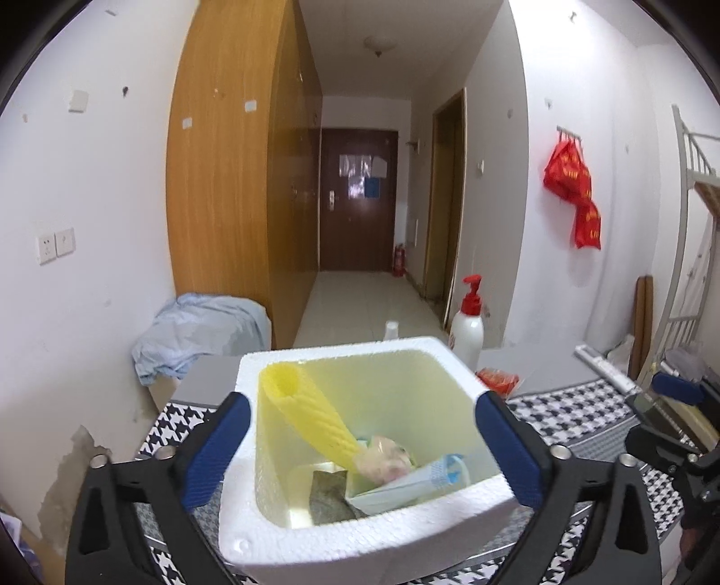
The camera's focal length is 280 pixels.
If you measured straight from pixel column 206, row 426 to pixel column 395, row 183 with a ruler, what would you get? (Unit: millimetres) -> approx. 3901 mm
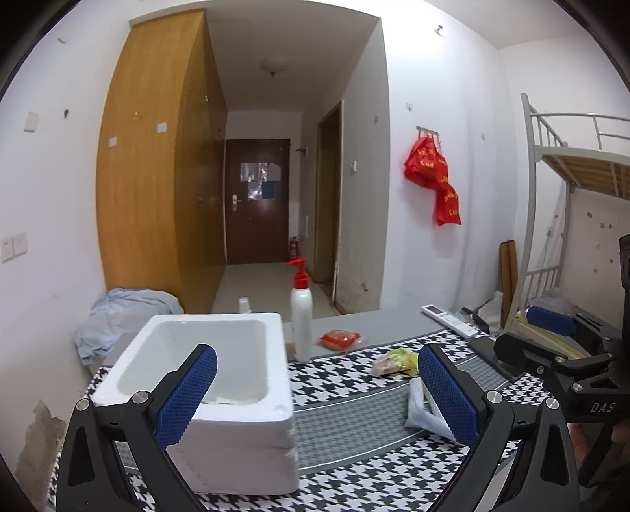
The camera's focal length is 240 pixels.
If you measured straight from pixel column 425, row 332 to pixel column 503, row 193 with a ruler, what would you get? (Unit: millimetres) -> approx. 2038 mm
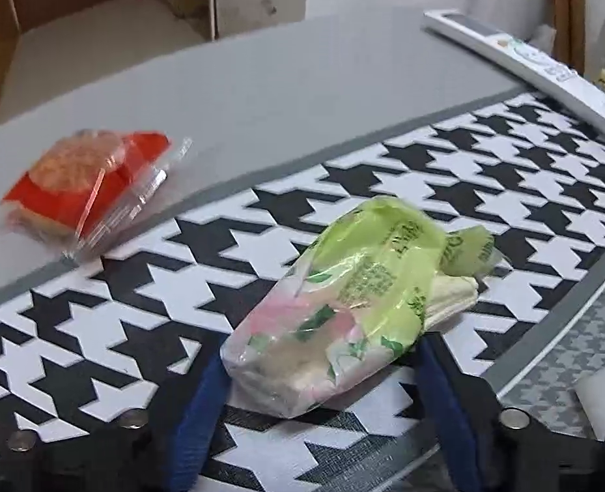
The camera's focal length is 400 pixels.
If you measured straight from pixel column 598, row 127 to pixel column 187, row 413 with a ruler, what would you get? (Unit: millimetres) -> approx. 286 mm
